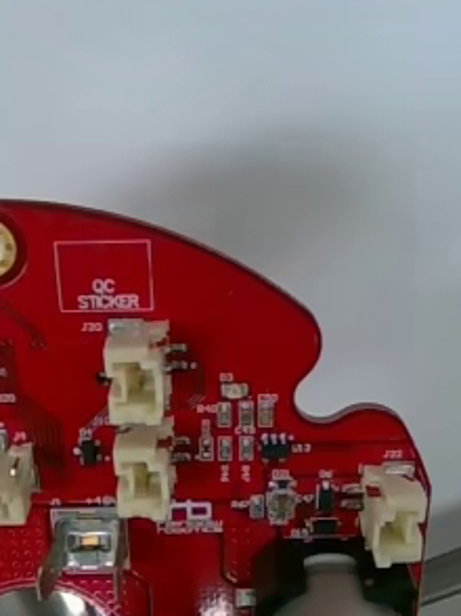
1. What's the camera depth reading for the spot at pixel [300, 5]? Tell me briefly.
Somewhere near 13.7 cm.
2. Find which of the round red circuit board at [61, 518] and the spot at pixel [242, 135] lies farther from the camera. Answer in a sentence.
The spot at pixel [242, 135], it's more distant.
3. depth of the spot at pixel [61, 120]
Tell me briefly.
14.1 cm, roughly.
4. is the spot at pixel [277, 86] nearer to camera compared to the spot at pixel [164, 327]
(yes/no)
No.
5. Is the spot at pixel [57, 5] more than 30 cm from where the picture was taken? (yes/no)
No.
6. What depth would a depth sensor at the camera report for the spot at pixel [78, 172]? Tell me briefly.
Roughly 14.4 cm.
